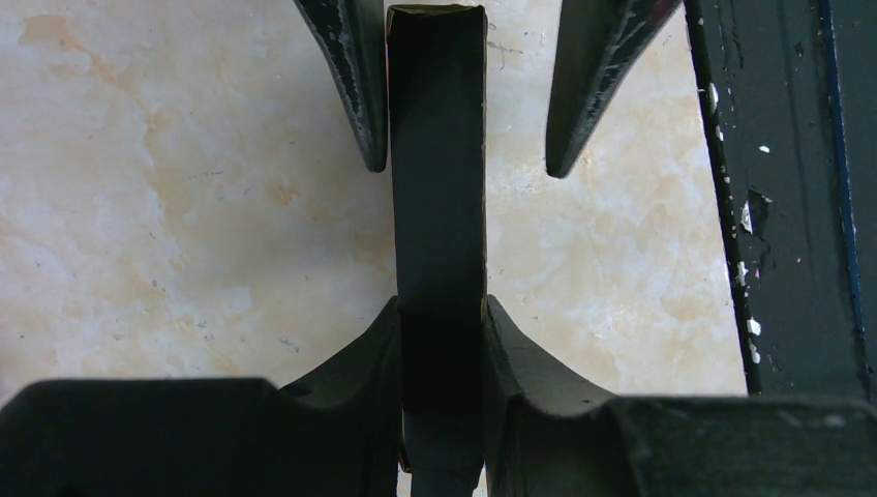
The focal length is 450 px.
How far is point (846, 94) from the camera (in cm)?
22.3
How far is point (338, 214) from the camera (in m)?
0.21
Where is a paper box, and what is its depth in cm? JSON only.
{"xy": [440, 155], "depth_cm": 11.4}
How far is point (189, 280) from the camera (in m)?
0.21
